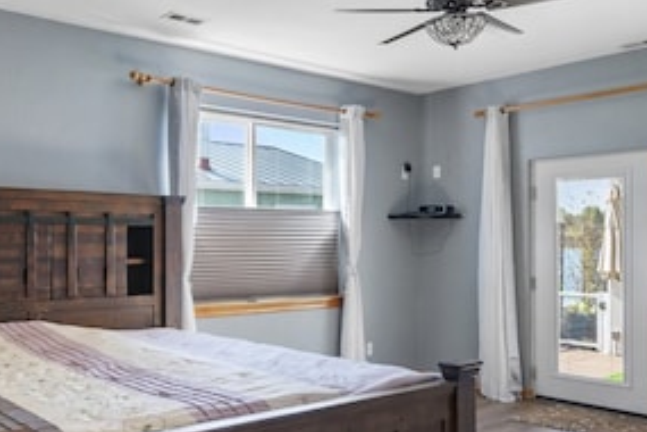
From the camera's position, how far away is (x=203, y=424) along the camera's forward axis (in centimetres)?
201

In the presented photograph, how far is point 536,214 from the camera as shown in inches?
246

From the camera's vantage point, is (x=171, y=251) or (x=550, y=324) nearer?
(x=171, y=251)

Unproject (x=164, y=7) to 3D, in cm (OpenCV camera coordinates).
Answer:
(-99, -126, 427)

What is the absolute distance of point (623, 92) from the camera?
19.1 feet

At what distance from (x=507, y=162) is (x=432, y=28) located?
9.17ft

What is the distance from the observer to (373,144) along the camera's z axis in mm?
6510

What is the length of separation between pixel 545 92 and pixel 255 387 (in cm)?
459

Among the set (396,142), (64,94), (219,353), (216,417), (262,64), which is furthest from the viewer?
(396,142)

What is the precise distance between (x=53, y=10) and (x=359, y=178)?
2.93 m

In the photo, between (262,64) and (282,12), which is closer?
(282,12)

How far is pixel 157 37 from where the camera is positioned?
481cm

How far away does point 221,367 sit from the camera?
2.87m

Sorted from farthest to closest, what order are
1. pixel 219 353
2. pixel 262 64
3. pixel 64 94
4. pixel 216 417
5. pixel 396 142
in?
pixel 396 142, pixel 262 64, pixel 64 94, pixel 219 353, pixel 216 417

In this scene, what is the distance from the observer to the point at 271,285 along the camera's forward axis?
5643 millimetres

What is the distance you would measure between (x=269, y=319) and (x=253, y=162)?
1.26 meters

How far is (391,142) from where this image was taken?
6697 millimetres

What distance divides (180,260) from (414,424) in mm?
2342

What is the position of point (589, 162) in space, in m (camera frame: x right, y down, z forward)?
(2.01, -0.38, 5.97)

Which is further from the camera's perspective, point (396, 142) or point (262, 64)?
point (396, 142)

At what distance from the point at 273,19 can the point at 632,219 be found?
3121 mm

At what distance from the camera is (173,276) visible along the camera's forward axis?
4419 mm

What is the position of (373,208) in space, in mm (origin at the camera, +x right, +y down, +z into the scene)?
(411, -49, 6506)
